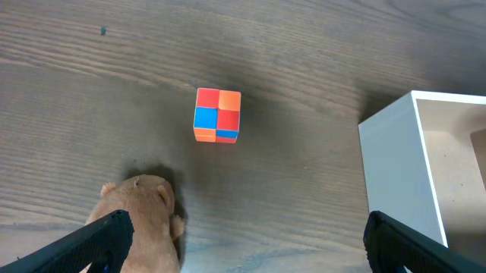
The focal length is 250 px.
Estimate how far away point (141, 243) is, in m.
0.200
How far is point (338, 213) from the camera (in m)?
0.308
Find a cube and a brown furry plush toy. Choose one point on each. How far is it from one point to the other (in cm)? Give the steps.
Cube: at (218, 102), depth ≈ 27.7 cm
Brown furry plush toy: at (142, 196), depth ≈ 21.7 cm
Offset in the image plane ≈ 11.0 cm
Depth offset = 27.7 - 21.7 = 6.0 cm
Straight-line distance = sqrt(offset in the image plane^2 + depth offset^2) = sqrt(11.0^2 + 6.0^2) = 12.5 cm
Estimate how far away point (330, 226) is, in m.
0.302
